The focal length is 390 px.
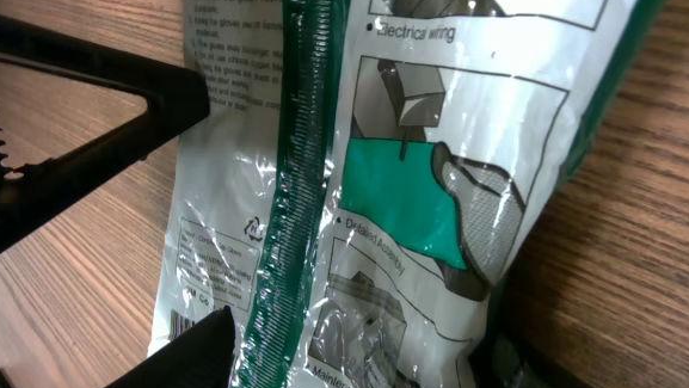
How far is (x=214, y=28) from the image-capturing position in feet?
0.393

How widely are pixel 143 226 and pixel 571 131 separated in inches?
6.93

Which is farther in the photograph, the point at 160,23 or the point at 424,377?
the point at 160,23

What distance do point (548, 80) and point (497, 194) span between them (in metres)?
0.021

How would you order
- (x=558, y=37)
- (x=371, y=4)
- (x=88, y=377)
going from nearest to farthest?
(x=558, y=37) → (x=371, y=4) → (x=88, y=377)

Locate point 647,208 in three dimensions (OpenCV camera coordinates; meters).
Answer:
(0.059, 0.003, 0.073)

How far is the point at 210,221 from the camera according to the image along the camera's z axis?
13.6 cm

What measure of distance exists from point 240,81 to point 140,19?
0.239 ft

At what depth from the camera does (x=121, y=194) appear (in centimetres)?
18.7

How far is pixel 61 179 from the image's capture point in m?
0.106

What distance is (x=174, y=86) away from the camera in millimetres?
123

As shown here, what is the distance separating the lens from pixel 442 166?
76 millimetres

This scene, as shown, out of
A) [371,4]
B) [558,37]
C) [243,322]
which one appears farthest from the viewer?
[243,322]

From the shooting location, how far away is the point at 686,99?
0.220ft

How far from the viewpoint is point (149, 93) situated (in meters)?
0.119

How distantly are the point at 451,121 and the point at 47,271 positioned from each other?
29.6 cm

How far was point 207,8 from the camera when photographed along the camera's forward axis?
0.120 metres

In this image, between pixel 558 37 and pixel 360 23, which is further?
pixel 360 23

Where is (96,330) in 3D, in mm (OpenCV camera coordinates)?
(-147, 80, 232)

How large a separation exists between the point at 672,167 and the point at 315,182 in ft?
0.249

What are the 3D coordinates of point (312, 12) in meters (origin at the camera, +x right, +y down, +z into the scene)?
(-0.008, -0.044, 0.094)

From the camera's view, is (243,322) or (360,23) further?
(243,322)

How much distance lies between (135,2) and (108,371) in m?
0.205
